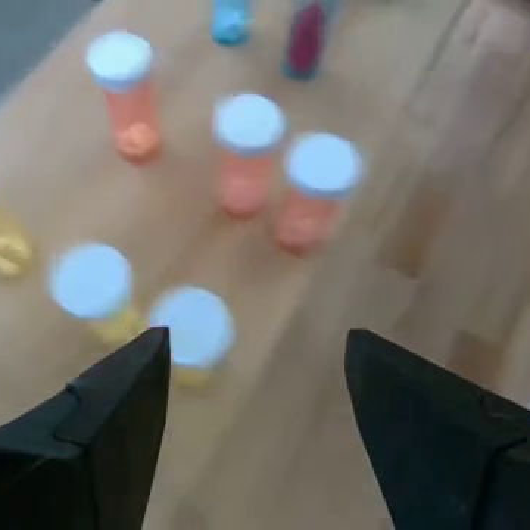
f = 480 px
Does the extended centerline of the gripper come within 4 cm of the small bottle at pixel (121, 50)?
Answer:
no
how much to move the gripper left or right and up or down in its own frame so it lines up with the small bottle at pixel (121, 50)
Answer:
The alignment correction needed for the small bottle at pixel (121, 50) in gripper coordinates is 5.3 cm left and 7.3 cm up.
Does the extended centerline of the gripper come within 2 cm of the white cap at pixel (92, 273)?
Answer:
no
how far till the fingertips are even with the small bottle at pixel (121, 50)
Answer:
The remaining forward travel before the fingers are even with the small bottle at pixel (121, 50) is 12.0 cm.
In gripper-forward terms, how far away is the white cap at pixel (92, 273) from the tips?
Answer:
The forward offset of the white cap at pixel (92, 273) from the gripper's fingertips along the gripper's axis is 5.7 cm.
